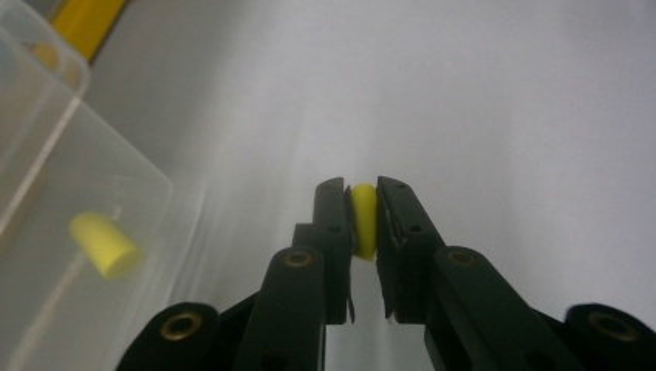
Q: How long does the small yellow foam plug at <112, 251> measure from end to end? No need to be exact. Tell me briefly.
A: That's around 1 inch.
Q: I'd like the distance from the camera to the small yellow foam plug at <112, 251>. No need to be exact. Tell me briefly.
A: That's 4 inches.
